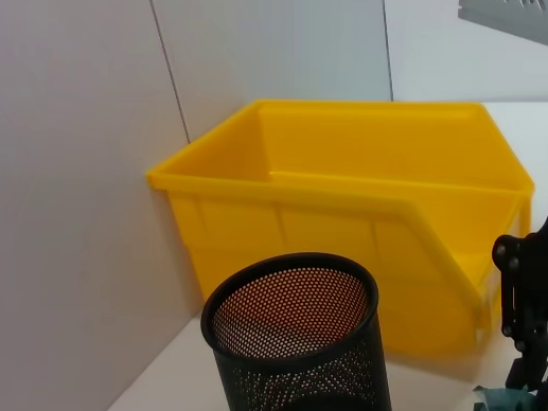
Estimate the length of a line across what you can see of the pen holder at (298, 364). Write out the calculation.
True size ≈ 7.4 cm
Opposite edges: (219, 371), (383, 351)
Size in the image = √((383 - 219)² + (371 - 351)²) = 165 px
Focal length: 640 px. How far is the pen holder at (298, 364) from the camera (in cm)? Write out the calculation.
Distance from the camera = focal length · true size / size in the image = 640 · 7.4 / 165 = 28.7 cm
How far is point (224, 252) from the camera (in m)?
0.426
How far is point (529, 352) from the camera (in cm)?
29.2
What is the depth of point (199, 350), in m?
0.440
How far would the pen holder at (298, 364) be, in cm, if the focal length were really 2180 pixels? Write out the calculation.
Distance from the camera = focal length · true size / size in the image = 2180 · 7.4 / 165 = 97.8 cm
